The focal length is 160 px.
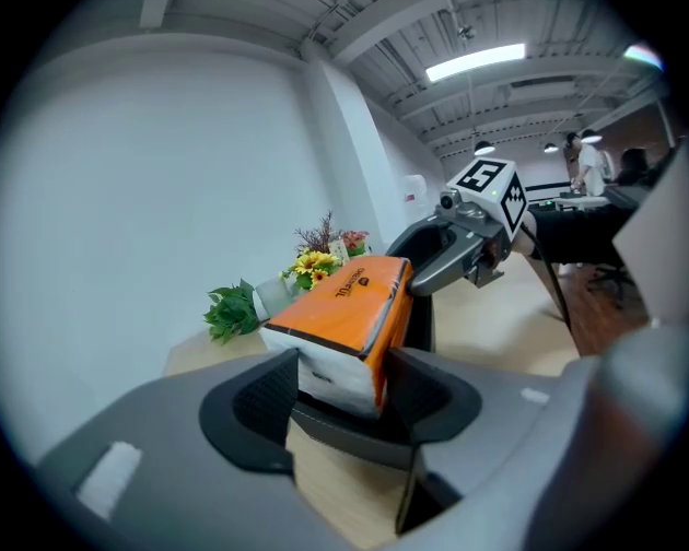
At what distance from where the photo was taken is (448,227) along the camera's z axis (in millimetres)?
183

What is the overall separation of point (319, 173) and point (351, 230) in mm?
503

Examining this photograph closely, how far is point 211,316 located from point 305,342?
52.2 cm

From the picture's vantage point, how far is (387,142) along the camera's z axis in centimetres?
199.8

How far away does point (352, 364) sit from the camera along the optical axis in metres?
0.081

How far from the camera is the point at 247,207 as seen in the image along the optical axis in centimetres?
76.9

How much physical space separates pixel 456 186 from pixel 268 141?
114.8cm

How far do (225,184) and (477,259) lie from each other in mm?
1024

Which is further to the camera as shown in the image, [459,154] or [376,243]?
[459,154]

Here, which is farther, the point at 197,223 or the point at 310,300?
the point at 197,223

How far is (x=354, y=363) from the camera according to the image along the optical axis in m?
0.080

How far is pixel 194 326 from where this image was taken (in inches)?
23.11

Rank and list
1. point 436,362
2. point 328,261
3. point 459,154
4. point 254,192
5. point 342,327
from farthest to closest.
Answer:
point 459,154 > point 254,192 > point 328,261 > point 342,327 > point 436,362

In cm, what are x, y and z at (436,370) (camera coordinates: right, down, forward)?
(4.0, 4.2, 6.1)

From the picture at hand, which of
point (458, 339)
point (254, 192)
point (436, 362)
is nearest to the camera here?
point (436, 362)

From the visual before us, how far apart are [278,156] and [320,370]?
119.3cm

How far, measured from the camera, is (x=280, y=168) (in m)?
0.886

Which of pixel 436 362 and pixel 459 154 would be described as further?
pixel 459 154

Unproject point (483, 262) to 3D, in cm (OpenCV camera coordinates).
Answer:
(17.9, -1.5, 17.4)

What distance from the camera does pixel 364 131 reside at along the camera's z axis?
1.100 m

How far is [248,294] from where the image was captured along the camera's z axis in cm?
52.8

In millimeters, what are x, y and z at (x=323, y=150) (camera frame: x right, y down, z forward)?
(-169, -1000, 1116)

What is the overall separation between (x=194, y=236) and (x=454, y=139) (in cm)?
654.2
